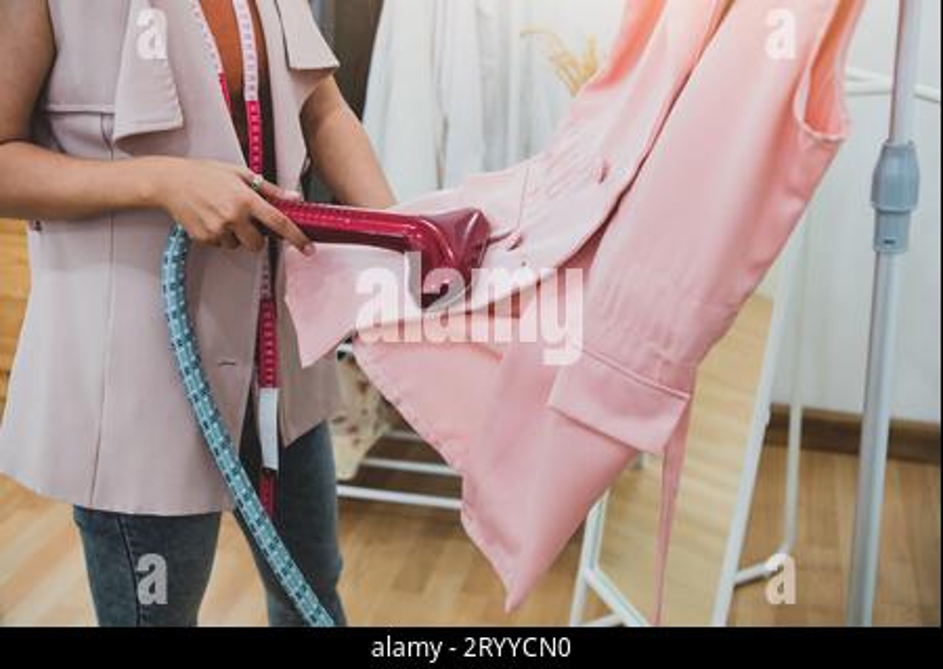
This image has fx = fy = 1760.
<question>The blazer pocket at pixel (619,403) length?
(a) 0.38 meters (b) 0.22 meters (c) 0.13 meters (d) 0.08 meters</question>
<answer>(c)</answer>
<question>What depth does the camera see the blue coiled hose at pixel (221,433) at?
(a) 1.88 meters (b) 1.10 meters (c) 0.64 meters</question>
<answer>(a)</answer>
<question>Where along the depth axis is the blazer pocket at pixel (619,403), counting from the camera?
(a) 5.62 meters (b) 1.74 meters (c) 3.13 meters (d) 10.09 meters</question>
<answer>(b)</answer>
<question>Estimate the distance between the camera and the blue jeans at pixel (200,540).
(a) 1.96 meters (b) 3.20 meters</question>
<answer>(a)</answer>
<question>Could you work out the distance between the blue coiled hose at pixel (221,433) and the blazer pocket at pixel (619,403)?
(a) 1.01 meters (b) 0.67 meters (c) 0.44 meters</question>
<answer>(c)</answer>
